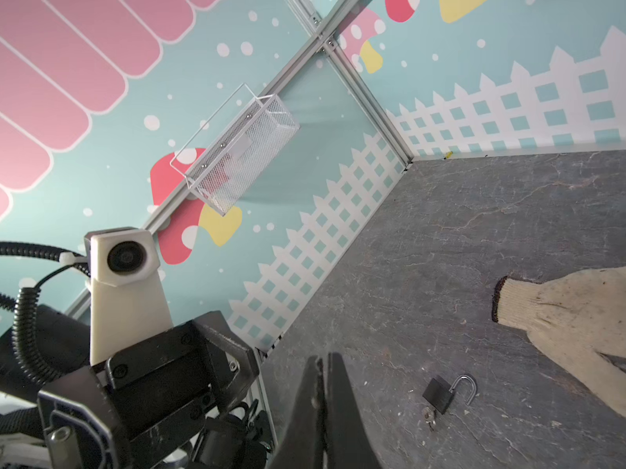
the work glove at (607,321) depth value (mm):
273
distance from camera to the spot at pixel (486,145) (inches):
23
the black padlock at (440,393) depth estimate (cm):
35
